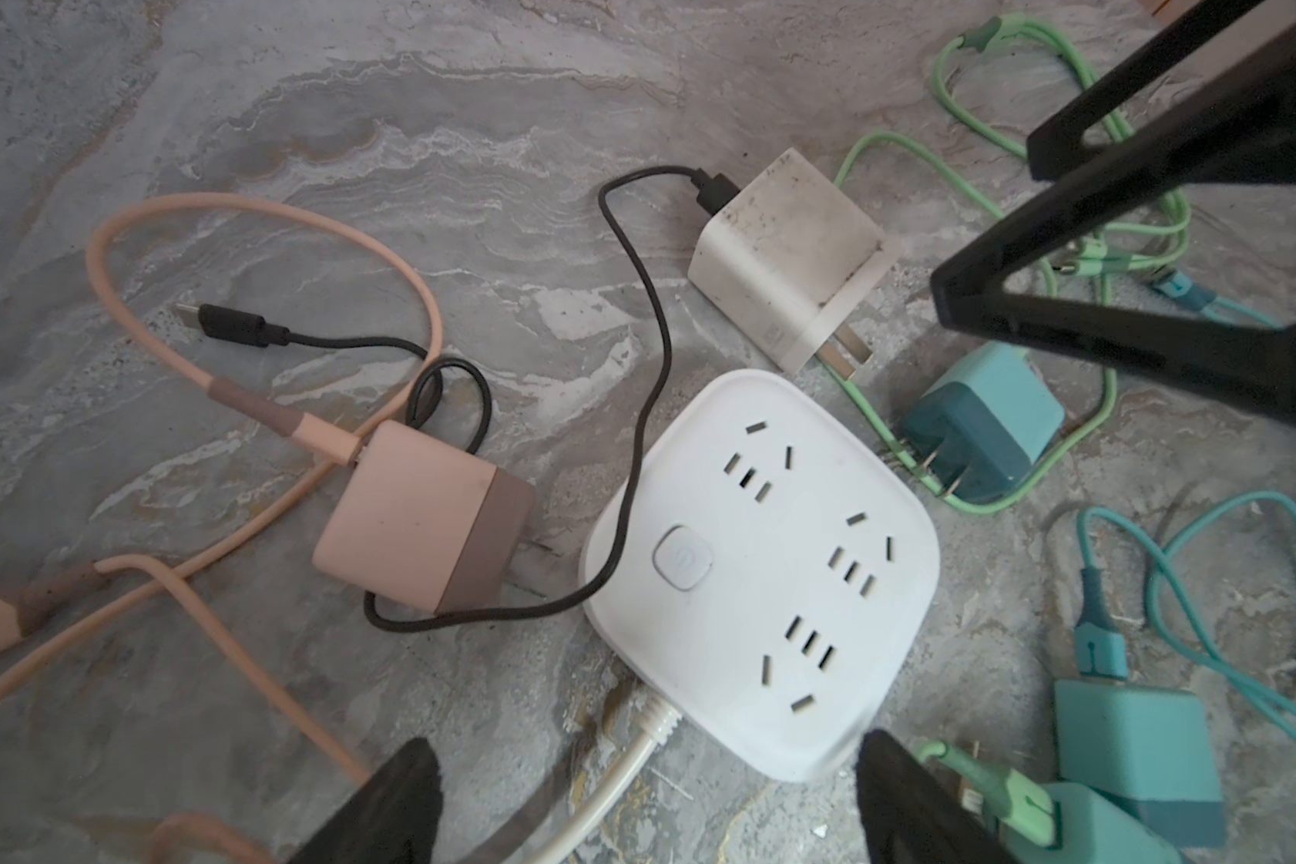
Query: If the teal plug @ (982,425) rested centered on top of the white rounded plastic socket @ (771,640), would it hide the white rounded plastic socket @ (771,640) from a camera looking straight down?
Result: no
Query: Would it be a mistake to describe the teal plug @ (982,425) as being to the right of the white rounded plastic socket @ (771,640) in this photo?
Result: no
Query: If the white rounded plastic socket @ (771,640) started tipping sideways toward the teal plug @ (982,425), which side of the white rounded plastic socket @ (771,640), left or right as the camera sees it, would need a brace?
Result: right
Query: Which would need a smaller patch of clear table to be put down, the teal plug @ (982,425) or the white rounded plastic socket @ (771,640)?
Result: the teal plug
